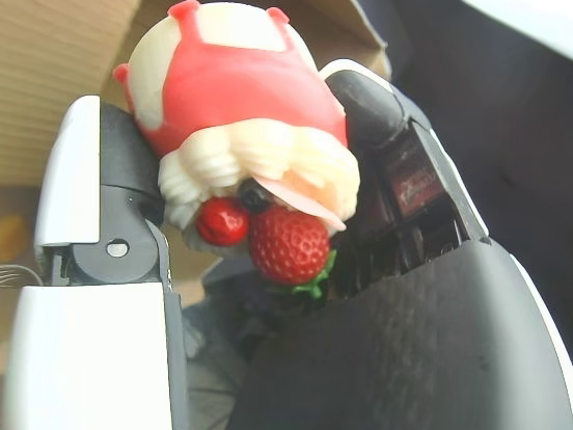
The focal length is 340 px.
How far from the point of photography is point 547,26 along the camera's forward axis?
0.323m

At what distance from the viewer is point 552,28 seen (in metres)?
0.320

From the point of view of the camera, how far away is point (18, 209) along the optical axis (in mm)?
328

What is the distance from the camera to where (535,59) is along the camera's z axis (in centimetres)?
34.5

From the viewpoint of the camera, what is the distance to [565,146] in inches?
13.79

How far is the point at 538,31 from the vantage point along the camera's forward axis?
0.330 meters

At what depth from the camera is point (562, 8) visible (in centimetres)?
30.8
